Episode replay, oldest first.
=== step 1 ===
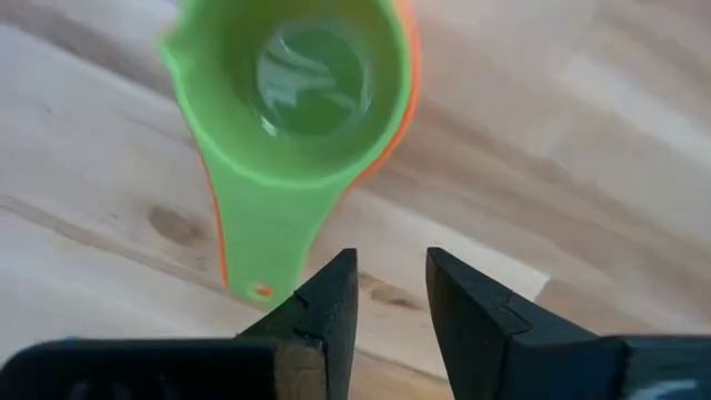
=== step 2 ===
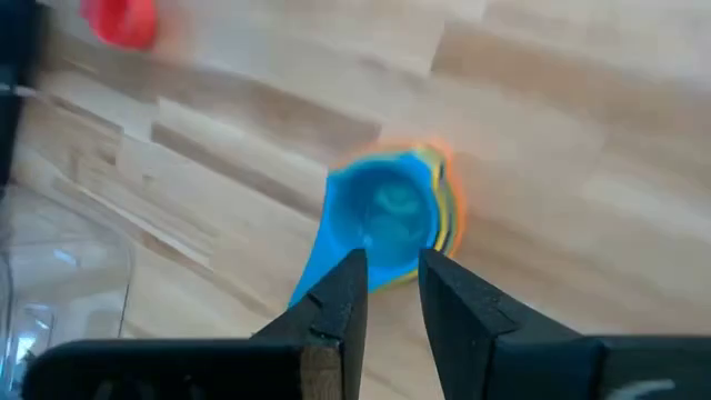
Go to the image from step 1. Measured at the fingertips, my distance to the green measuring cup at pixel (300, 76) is 10.5 cm.
